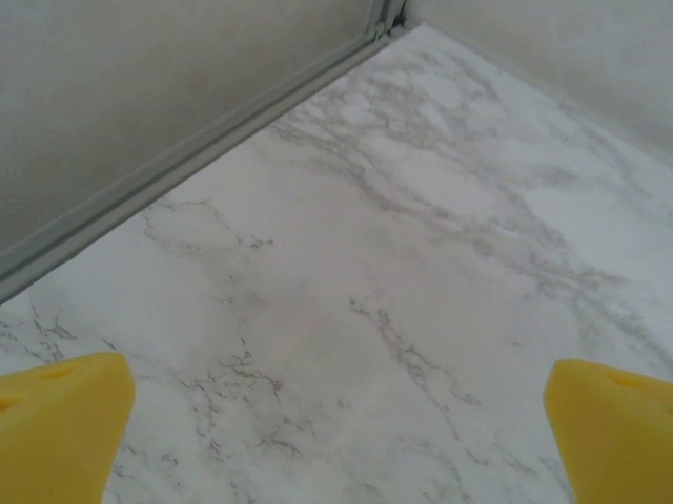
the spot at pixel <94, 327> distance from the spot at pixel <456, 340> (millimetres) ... 212
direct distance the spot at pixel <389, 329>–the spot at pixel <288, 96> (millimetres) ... 228
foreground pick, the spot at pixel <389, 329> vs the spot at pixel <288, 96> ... spot at pixel <389, 329>
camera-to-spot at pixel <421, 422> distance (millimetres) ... 227
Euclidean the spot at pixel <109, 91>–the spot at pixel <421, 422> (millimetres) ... 282
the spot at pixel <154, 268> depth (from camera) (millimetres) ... 248
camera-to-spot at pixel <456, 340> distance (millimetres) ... 257
